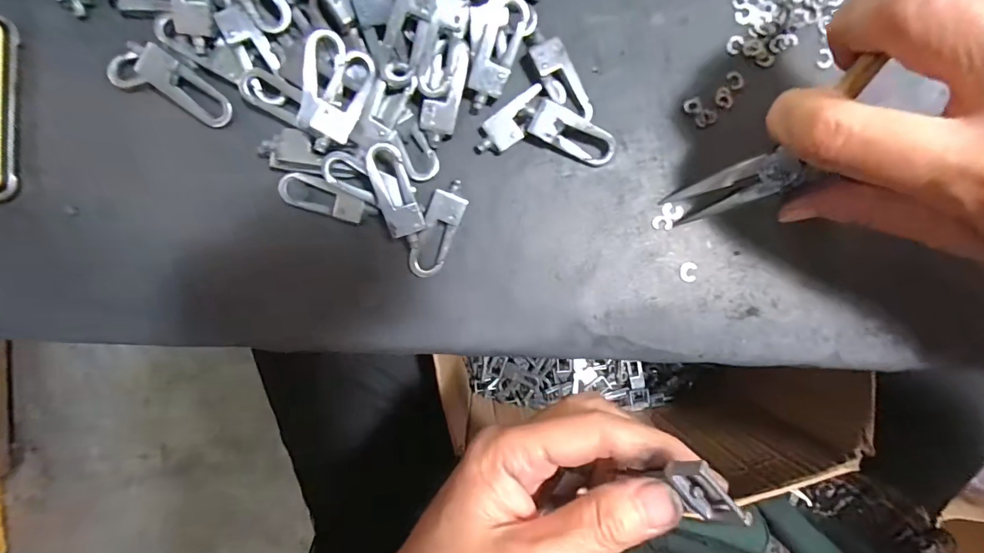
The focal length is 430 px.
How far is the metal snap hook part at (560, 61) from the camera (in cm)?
18.5
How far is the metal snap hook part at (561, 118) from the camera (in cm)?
18.5
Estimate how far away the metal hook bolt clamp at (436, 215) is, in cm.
19.1
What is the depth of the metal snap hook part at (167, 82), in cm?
18.6
